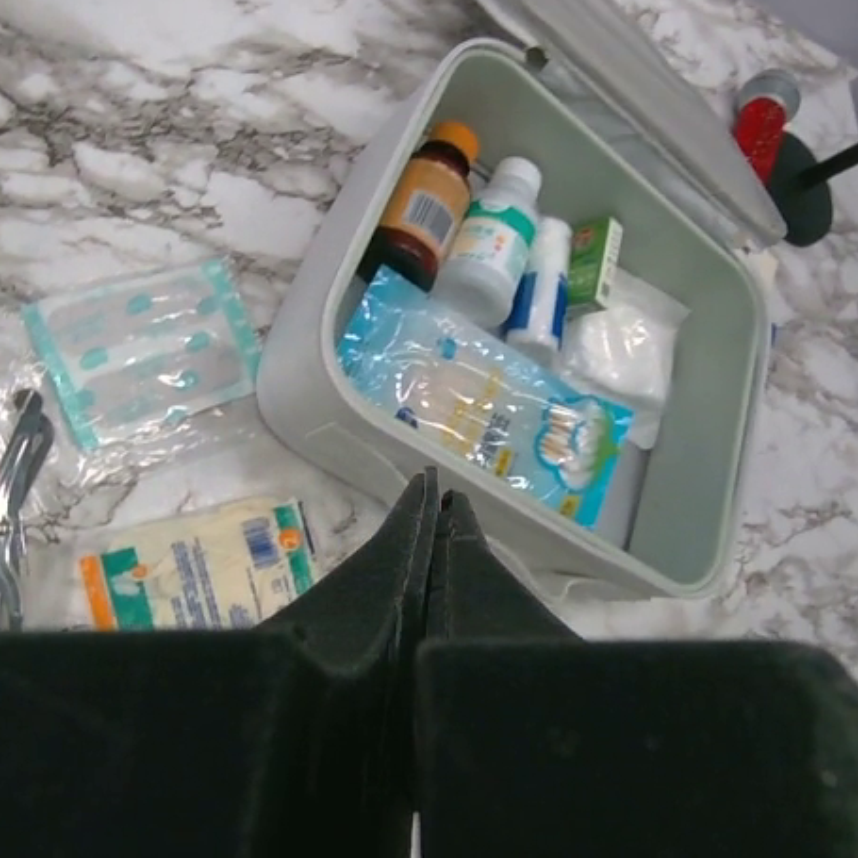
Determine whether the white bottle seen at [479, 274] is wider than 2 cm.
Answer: yep
